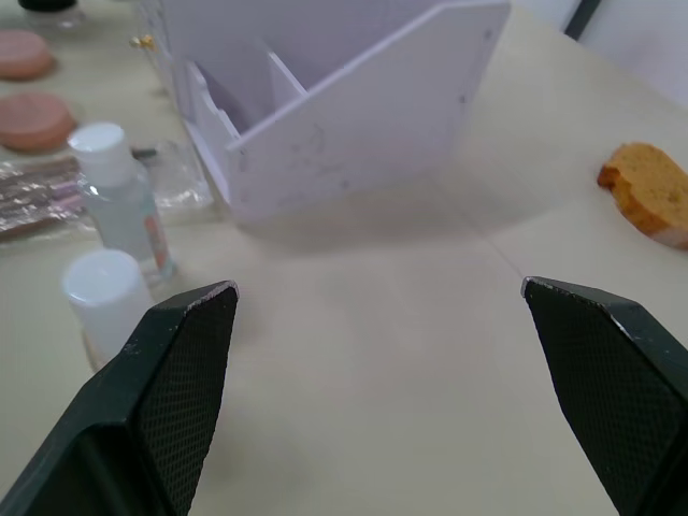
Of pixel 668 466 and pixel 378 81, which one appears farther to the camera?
pixel 378 81

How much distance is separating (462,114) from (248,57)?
16.9 cm

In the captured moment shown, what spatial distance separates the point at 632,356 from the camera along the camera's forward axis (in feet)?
0.211

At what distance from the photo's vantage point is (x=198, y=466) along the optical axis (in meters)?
0.073

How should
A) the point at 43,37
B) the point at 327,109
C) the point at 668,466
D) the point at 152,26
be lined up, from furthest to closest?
the point at 43,37 → the point at 152,26 → the point at 327,109 → the point at 668,466

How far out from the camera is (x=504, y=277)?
11.57 inches

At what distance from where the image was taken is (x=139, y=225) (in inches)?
8.36

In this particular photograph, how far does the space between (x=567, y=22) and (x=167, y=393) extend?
3.005 feet

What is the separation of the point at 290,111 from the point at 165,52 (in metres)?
0.131

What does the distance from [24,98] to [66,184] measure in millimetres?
95

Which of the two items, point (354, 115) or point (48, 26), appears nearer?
point (354, 115)

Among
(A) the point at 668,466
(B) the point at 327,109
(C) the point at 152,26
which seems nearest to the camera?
(A) the point at 668,466

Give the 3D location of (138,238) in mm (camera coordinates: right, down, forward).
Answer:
(-108, -8, 218)

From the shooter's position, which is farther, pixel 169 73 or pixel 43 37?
pixel 43 37

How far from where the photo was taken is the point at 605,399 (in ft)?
0.233

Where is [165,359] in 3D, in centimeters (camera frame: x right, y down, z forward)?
(-2.7, 1.6, 6.2)

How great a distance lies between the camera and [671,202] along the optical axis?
343 millimetres

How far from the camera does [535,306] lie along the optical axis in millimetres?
97

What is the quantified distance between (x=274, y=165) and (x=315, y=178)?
1.49 inches

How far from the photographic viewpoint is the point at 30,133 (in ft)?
0.990

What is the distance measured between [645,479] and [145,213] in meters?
0.215

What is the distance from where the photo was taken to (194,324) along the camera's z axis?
7.3 cm

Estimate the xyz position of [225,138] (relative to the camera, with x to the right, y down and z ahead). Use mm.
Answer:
(-75, -72, 261)
